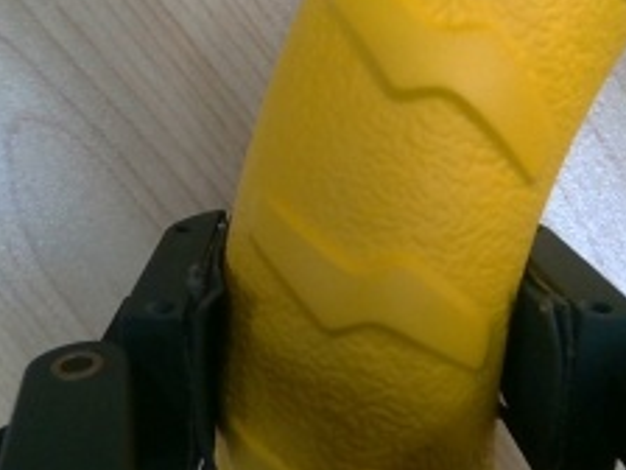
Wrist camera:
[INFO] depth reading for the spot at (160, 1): 109 mm
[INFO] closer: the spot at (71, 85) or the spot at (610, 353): The spot at (610, 353)
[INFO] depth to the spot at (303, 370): 65 mm
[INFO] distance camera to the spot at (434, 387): 64 mm
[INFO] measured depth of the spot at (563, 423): 70 mm
